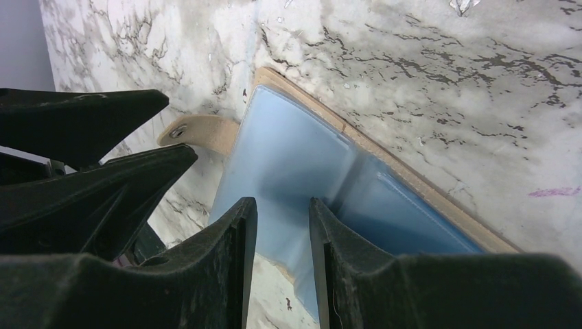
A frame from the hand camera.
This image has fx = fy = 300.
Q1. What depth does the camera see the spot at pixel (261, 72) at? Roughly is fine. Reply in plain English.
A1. Estimated at 16 centimetres.

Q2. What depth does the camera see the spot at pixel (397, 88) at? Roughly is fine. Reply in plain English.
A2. Estimated at 11 centimetres.

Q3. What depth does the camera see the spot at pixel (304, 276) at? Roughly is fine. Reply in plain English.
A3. Estimated at 18 centimetres.

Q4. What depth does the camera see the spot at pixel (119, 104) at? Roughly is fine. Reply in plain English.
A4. Estimated at 17 centimetres.

